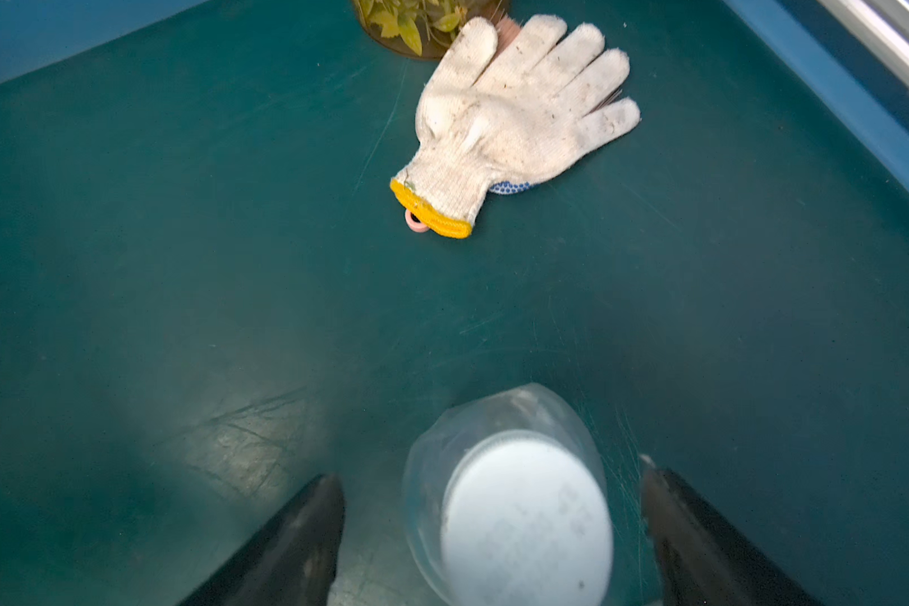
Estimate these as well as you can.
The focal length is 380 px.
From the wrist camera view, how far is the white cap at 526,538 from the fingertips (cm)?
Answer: approximately 1.5 centimetres
